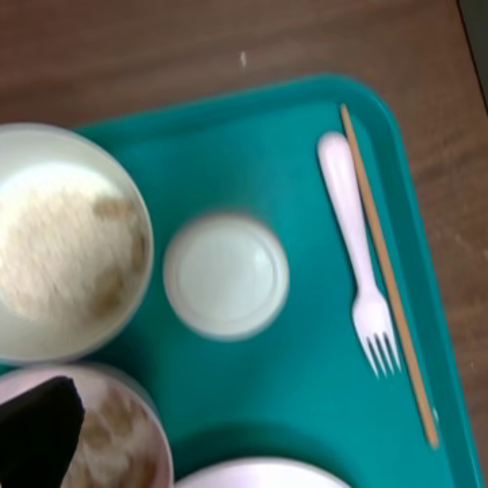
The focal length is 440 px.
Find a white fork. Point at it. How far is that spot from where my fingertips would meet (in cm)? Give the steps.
Where the fingertips would meet: at (287, 401), depth ≈ 9.5 cm
White fork: at (373, 320), depth ≈ 29.6 cm
Forward = object depth - fingertip depth = 29.6 - 9.5 = 20.1 cm
Right of the fingertips ≈ 5.6 cm
Down from the fingertips ≈ 1.7 cm
Straight-line distance = sqrt(forward^2 + right^2 + down^2) = sqrt(20.1^2 + 5.6^2 + 1.7^2) = 20.9 cm
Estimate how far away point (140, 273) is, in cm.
24.8
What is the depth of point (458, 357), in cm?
31.5
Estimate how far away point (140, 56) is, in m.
0.274
